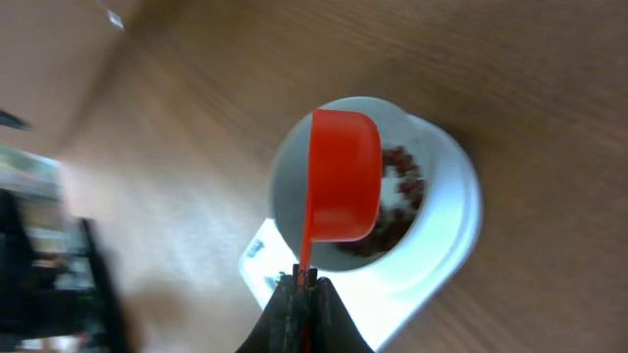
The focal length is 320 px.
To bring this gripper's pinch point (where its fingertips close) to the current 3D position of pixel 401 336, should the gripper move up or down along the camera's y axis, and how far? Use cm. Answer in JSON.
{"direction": "down", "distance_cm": 8.9}

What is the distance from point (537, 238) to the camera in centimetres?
21.4

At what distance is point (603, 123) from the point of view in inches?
8.32

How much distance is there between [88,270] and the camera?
50.3 cm

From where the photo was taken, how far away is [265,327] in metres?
0.064

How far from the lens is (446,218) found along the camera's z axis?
0.697 feet

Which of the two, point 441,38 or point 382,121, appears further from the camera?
point 441,38

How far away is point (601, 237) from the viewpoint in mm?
197

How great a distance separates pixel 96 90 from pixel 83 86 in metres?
0.062

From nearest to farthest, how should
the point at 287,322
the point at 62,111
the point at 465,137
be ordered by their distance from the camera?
the point at 287,322, the point at 465,137, the point at 62,111

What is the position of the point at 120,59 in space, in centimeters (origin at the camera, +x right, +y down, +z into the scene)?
(-45.2, -27.6, 74.8)

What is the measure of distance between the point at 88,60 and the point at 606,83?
38.29 inches

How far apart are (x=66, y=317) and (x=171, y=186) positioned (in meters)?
0.219

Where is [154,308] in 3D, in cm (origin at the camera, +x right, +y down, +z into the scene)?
(-20.9, 17.7, 42.2)

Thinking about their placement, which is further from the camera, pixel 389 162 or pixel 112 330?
pixel 112 330

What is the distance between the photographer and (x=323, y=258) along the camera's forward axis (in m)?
0.220

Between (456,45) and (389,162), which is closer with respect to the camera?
(389,162)

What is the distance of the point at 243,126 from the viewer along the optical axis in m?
0.420

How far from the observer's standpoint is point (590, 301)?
0.192 metres

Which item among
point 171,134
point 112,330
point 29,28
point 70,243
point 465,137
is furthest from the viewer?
point 29,28

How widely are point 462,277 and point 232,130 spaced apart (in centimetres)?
32.5

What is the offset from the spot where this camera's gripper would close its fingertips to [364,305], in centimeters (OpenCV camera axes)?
(4.1, 6.4, 14.8)

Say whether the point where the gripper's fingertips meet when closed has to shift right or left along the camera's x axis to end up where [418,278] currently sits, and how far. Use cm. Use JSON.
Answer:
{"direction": "right", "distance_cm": 7.3}

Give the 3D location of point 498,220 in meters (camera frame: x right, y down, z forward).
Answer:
(0.136, 0.032, 0.229)

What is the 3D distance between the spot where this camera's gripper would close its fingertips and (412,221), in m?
0.143

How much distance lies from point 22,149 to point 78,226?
41.7 centimetres

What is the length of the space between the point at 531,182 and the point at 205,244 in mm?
347
